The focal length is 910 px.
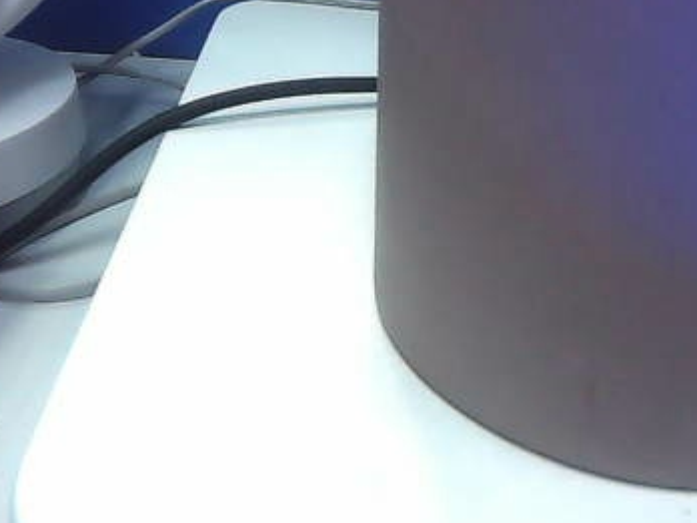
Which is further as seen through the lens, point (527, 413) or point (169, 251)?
point (169, 251)

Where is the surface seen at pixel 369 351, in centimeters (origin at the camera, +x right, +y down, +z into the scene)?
(0.7, 2.8, 28.7)

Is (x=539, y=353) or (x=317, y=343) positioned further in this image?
(x=317, y=343)

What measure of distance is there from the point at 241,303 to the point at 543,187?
5.12 inches

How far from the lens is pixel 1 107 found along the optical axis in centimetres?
41.2

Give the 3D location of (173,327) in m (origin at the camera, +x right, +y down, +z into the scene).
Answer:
(-0.055, 0.021, 0.292)

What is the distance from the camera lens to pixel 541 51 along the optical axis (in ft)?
0.631

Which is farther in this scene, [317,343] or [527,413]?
[317,343]

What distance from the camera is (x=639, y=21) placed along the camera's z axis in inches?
7.00

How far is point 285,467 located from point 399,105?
100mm

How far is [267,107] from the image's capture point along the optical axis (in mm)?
444

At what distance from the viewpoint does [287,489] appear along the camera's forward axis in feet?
0.781

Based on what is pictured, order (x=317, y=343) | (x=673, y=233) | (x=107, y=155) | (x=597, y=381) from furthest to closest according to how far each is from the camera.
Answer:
(x=107, y=155), (x=317, y=343), (x=597, y=381), (x=673, y=233)

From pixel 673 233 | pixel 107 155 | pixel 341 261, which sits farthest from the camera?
pixel 107 155

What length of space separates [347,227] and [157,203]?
3.00 inches

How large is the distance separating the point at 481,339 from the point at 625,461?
0.049 meters

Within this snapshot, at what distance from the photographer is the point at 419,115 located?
22.8cm

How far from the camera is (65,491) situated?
9.24 inches

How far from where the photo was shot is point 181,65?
0.628 metres

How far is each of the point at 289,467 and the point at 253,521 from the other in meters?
0.019

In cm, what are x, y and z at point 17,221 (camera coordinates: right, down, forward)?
(-15.1, -1.9, 42.1)

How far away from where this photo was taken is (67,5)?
623mm

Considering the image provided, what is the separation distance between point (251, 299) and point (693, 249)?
15.3cm
